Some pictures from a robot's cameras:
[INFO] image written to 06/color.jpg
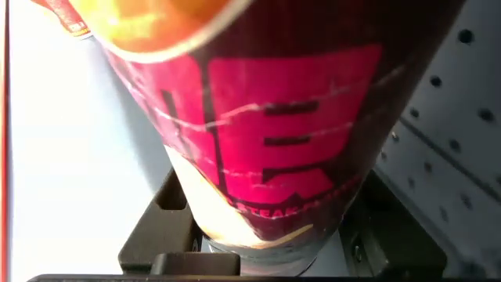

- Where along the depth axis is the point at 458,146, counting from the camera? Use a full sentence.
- In this image, the depth of the point at 458,146 is roughly 12.9 cm.
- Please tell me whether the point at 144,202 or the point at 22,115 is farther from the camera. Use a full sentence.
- From the camera's viewpoint, the farther of the point at 144,202 and the point at 22,115 is the point at 22,115.
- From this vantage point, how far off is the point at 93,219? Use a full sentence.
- The picture puts the point at 93,219 at a depth of 22.6 cm.
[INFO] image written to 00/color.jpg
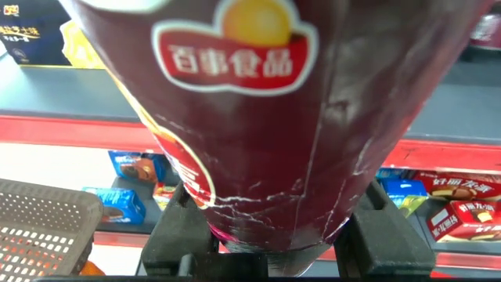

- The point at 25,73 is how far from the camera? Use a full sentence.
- Along the camera's viewing axis, the point at 25,73 is 37.7 cm out.
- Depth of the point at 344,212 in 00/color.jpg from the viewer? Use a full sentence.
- The scene depth at the point at 344,212 in 00/color.jpg is 6.6 cm.
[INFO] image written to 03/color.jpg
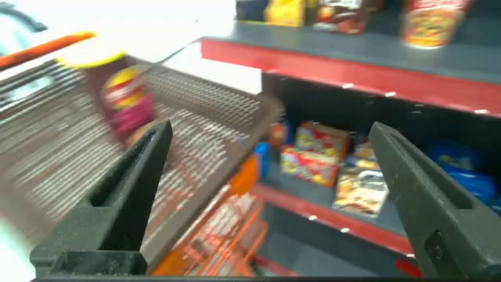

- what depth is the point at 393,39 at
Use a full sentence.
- The distance between the camera and the point at 393,39 comes out to 45.2 cm.
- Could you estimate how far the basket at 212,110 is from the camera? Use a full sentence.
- Along the camera's viewing axis, the basket at 212,110 is 48.1 cm out.
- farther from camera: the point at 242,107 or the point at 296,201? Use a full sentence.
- Looking at the point at 242,107 and the point at 296,201, the one further back is the point at 296,201.
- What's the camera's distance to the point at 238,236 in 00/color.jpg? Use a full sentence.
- Seen from the camera, the point at 238,236 in 00/color.jpg lies at a depth of 7.3 cm.
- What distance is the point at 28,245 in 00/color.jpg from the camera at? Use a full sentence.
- From the lens, the point at 28,245 in 00/color.jpg is about 32.9 cm away.
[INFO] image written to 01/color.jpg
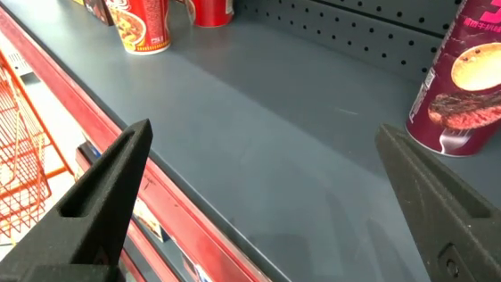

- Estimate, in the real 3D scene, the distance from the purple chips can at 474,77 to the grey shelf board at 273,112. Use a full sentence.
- In the real scene, the purple chips can at 474,77 and the grey shelf board at 273,112 are separated by 18.2 cm, point to point.
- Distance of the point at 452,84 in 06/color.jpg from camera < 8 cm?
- no
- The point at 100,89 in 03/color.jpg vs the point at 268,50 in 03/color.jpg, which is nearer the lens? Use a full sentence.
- The point at 100,89 in 03/color.jpg and the point at 268,50 in 03/color.jpg differ in depth, and the closer of them is the point at 100,89 in 03/color.jpg.
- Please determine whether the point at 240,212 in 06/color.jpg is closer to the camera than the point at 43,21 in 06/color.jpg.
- yes
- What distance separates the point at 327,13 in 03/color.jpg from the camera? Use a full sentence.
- The distance from the camera to the point at 327,13 in 03/color.jpg is 46.5 cm.
